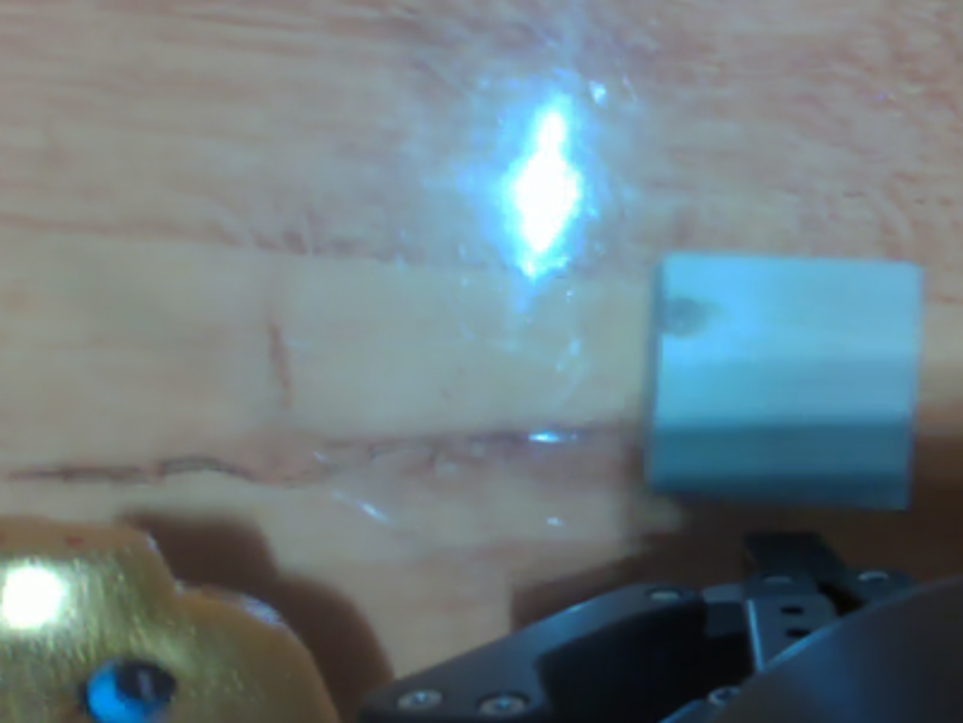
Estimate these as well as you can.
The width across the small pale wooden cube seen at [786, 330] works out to 6.2 cm.
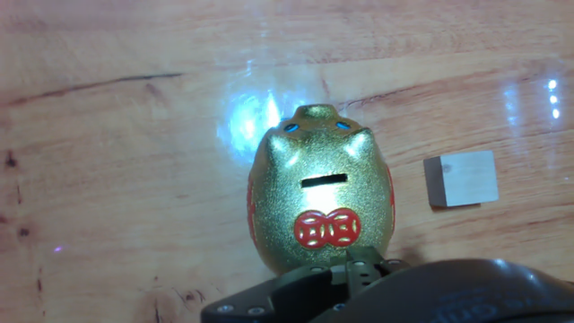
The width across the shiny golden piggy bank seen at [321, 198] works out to 12.0 cm.
